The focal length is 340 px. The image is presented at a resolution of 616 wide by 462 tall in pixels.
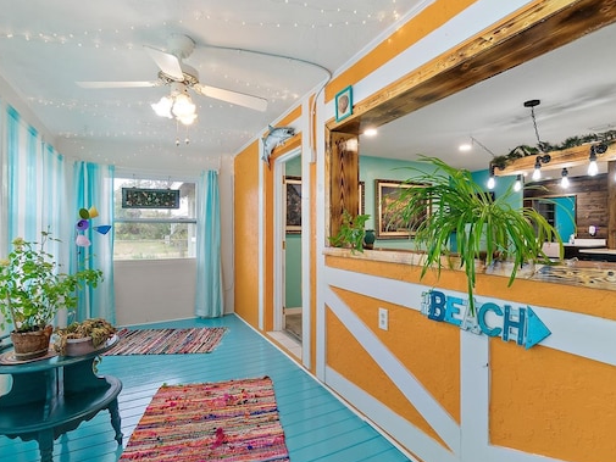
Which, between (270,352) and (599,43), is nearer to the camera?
(599,43)

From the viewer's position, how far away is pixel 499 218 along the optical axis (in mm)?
1336

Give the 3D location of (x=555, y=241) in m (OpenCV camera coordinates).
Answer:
(1.01, 0.05, 1.33)

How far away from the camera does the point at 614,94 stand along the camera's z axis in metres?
2.71

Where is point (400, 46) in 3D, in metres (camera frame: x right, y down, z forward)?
(0.53, -1.03, 1.91)

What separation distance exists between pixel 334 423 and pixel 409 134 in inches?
122

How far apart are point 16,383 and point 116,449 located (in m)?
0.64

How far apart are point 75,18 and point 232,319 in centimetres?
370

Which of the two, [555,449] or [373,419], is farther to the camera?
[373,419]

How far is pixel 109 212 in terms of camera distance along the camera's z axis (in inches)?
174

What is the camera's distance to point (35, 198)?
3.02 m

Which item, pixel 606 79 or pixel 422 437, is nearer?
pixel 422 437

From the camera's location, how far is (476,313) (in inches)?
57.5

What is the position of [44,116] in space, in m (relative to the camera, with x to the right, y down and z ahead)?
(-2.69, -1.16, 3.57)

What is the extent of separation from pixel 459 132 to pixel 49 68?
380cm

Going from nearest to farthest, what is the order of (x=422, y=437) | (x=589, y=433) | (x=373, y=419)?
(x=589, y=433), (x=422, y=437), (x=373, y=419)

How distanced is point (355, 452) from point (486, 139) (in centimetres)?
372

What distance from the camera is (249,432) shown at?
2.02 metres

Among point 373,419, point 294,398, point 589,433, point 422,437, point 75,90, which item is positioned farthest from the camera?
point 75,90

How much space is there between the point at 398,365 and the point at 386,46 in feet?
6.16

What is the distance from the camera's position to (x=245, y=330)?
4.17m

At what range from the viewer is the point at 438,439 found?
1.65 meters

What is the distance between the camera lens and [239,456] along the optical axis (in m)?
1.80
